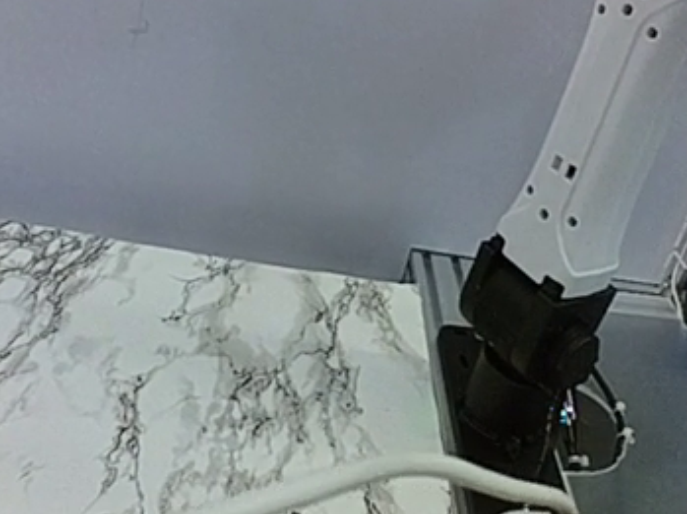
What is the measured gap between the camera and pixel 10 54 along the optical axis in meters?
0.53

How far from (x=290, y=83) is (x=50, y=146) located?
23.8 cm

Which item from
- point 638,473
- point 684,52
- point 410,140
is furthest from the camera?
point 410,140

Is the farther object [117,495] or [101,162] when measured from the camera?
[101,162]

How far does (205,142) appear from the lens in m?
0.58

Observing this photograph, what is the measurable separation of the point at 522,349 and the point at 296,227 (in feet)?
1.03

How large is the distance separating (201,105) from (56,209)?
0.625ft

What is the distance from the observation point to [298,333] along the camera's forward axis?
0.51 m

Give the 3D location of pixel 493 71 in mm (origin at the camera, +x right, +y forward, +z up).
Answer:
(129, 550, 160)

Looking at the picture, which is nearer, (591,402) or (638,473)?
(638,473)

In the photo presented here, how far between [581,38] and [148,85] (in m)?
0.38

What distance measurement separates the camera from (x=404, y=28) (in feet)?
1.74

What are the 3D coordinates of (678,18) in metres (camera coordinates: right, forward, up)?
(0.155, 0.269, 0.111)

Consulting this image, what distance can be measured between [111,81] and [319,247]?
25.1 cm

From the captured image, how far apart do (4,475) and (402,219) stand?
16.44 inches

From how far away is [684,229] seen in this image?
24.33 inches

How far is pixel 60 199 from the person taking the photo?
0.61 metres

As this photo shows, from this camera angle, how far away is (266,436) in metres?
0.42

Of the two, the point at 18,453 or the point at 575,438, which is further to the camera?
the point at 575,438

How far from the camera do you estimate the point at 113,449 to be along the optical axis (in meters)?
0.39

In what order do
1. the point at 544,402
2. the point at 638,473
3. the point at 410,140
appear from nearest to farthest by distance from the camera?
the point at 544,402 → the point at 638,473 → the point at 410,140

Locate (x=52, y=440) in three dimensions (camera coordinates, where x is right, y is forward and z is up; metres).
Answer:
(-0.184, 0.383, -0.116)

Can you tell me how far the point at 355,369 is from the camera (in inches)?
19.27
